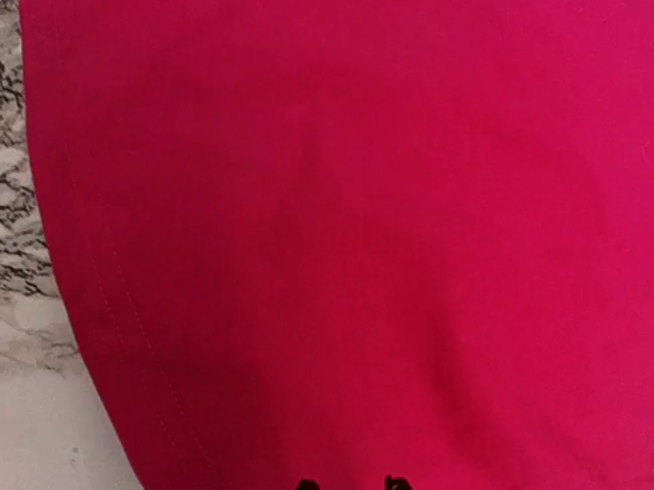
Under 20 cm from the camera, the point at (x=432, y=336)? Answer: Yes
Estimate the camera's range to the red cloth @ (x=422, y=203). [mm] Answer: 144 mm
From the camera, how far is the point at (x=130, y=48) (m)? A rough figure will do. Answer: 0.14 m
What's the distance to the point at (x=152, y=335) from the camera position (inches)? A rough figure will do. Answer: 5 in
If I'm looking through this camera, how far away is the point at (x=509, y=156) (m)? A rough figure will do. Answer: 0.15 m
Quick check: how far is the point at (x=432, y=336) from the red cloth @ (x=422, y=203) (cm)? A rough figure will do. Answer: 4 cm
